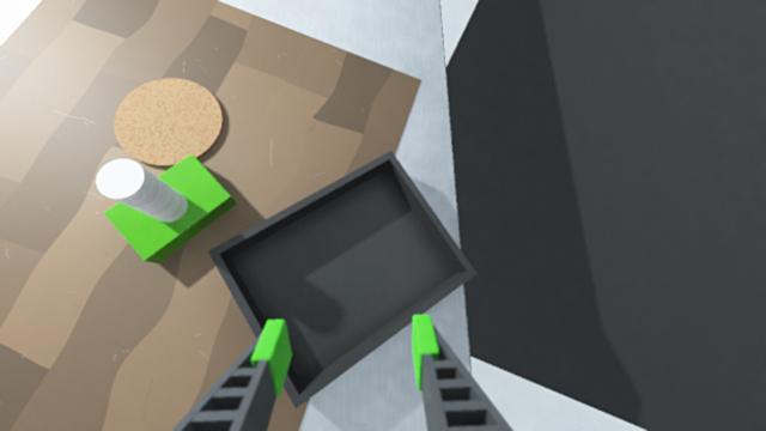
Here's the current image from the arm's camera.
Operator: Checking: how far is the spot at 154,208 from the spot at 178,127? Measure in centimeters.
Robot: 10.2
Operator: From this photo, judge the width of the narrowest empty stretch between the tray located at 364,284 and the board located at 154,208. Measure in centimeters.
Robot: 2.8
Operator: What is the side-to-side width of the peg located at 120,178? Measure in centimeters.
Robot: 2.5
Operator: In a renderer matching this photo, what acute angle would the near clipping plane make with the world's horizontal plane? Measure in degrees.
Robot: 17
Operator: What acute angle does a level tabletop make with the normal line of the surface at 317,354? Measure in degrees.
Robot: 90
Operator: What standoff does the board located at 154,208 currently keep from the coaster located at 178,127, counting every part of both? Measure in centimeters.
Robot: 0.4
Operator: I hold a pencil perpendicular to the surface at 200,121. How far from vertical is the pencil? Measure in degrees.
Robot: 0
